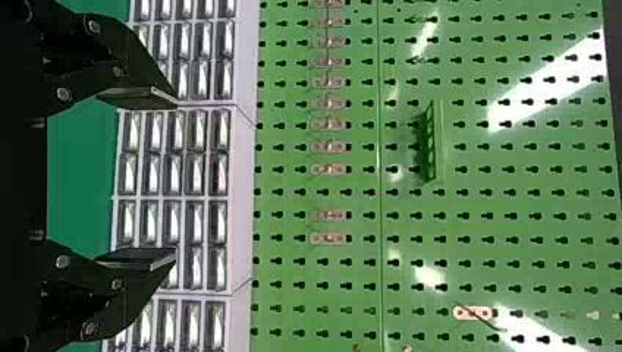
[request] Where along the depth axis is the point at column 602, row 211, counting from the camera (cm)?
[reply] 65.4
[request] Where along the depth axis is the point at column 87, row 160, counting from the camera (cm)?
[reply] 51.1
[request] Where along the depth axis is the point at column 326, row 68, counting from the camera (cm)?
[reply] 72.8
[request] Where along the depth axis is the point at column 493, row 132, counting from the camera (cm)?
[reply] 68.7
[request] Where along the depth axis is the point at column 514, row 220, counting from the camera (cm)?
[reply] 66.2
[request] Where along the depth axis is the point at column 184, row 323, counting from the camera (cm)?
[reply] 53.0
